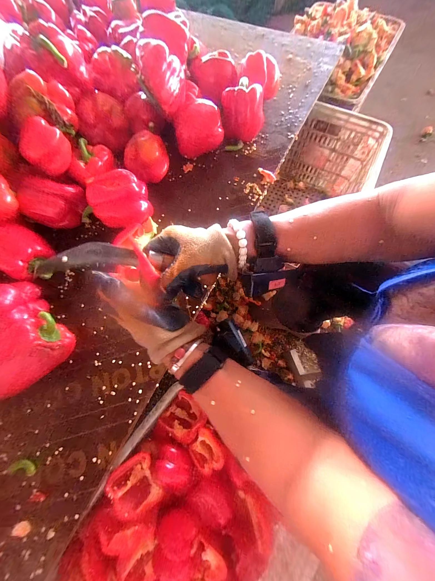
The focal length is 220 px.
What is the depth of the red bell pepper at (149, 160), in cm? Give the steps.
Opposite edges: (147, 130), (147, 183)
Actual size ≈ 11.1 cm
Size in pixels = 183 − 130 = 53 px
Depth = focal length × actual size ÷ size in pixels = 220 × 11.1 ÷ 53 = 46.1 cm
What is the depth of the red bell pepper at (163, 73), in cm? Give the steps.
Opposite edges: (139, 39), (182, 103)
Actual size ≈ 14.1 cm
Size in pixels = √((182 − 139)² + (103 − 39)²) = 77 px
Depth = focal length × actual size ÷ size in pixels = 220 × 14.1 ÷ 77 = 40.3 cm
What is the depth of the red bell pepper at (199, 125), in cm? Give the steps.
Opposite edges: (194, 98), (194, 159)
Actual size ≈ 12.8 cm
Size in pixels = 159 − 98 = 61 px
Depth = focal length × actual size ÷ size in pixels = 220 × 12.8 ÷ 61 = 46.2 cm
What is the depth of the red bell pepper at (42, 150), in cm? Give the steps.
Opposite edges: (20, 130), (70, 163)
Actual size ≈ 10.2 cm
Size in pixels = √((70 − 20)² + (163 − 130)²) = 60 px
Depth = focal length × actual size ÷ size in pixels = 220 × 10.2 ÷ 60 = 37.4 cm
